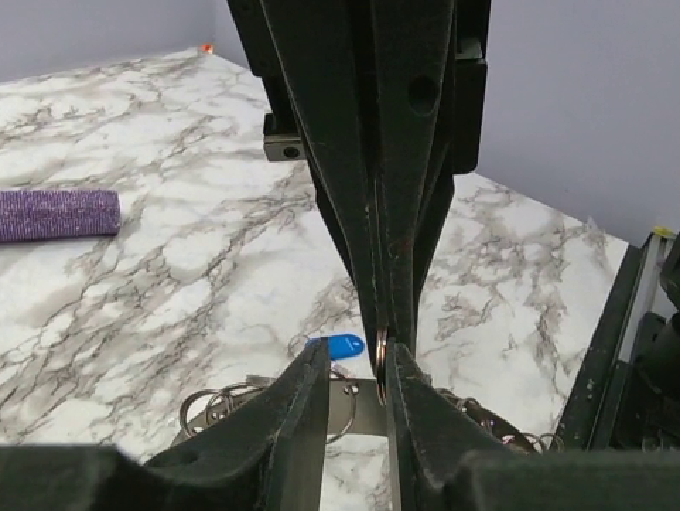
camera depth of the surface at column 269, row 507 = 69 mm.
viewer distance to the surface at column 185, row 368 = 388 mm.
the surface at column 512, row 279 z distance from camera = 549 mm.
distance between the surface at column 499, row 84 and the surface at column 269, row 507 = 730 mm.
